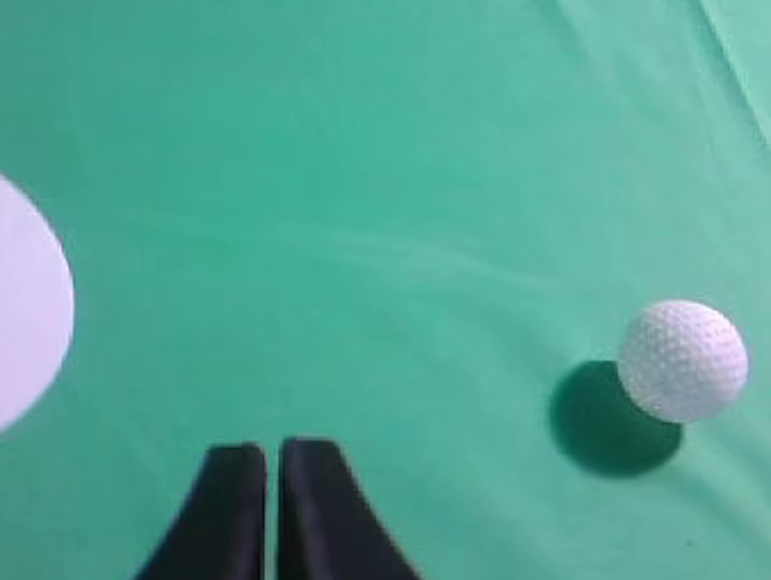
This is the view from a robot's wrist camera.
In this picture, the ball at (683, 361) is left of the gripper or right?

right

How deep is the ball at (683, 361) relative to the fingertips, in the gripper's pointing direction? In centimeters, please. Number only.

21.6

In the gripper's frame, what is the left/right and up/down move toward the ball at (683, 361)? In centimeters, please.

12.9 right, 9.2 down

